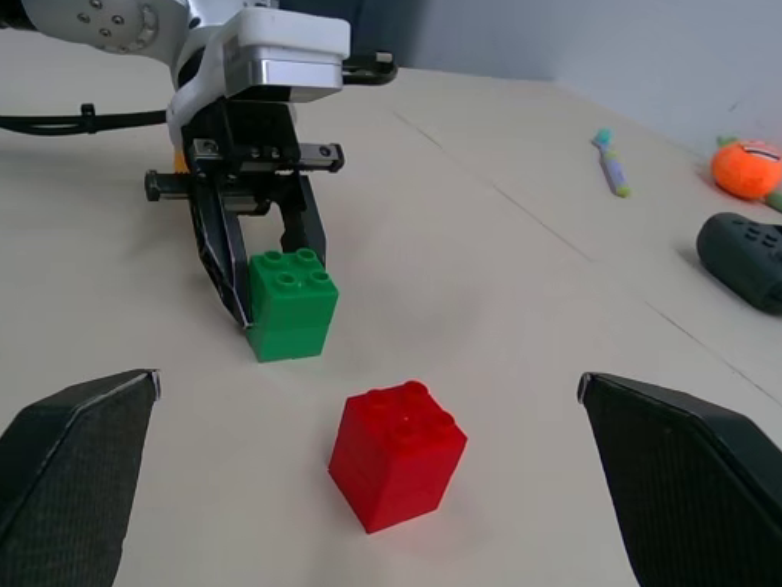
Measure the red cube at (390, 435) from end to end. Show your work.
Physical size ≈ 4.9 cm
Edges: (373, 389), (420, 515)
Size in the image = √((420 - 373)² + (515 - 389)²) = 134 px
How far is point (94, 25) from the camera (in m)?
0.301
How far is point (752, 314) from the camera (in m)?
0.411
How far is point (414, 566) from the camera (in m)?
0.201
